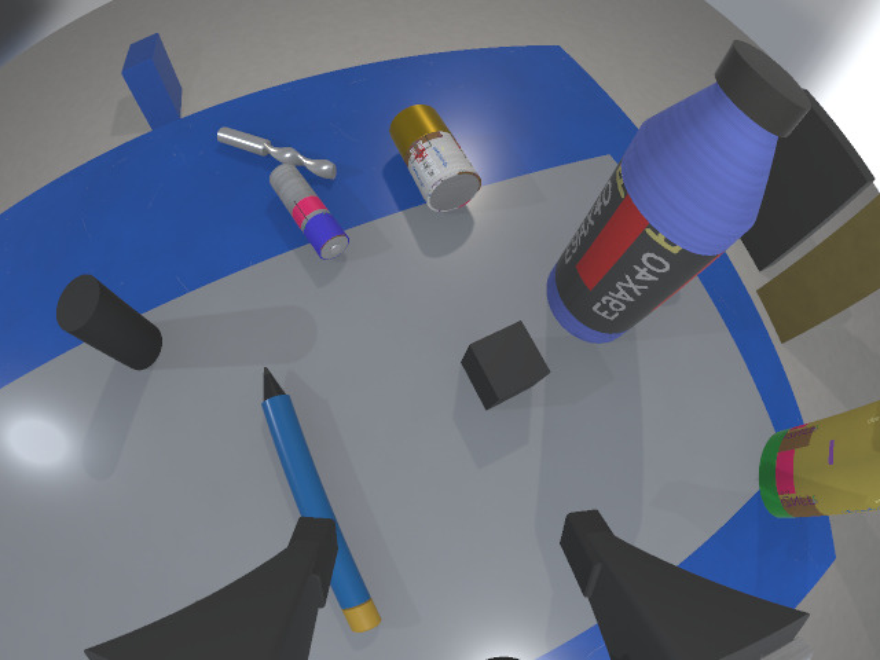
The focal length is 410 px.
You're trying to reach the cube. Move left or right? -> right
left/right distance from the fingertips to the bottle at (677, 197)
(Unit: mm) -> right by 73 millimetres
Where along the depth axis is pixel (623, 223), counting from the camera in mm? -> approximately 133 millimetres
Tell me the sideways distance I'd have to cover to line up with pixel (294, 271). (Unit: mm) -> left by 73 millimetres
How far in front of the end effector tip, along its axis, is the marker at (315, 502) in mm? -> approximately 63 millimetres
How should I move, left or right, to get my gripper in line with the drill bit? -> left
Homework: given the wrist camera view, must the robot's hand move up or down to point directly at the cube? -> up
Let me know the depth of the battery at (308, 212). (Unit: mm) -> approximately 209 millimetres
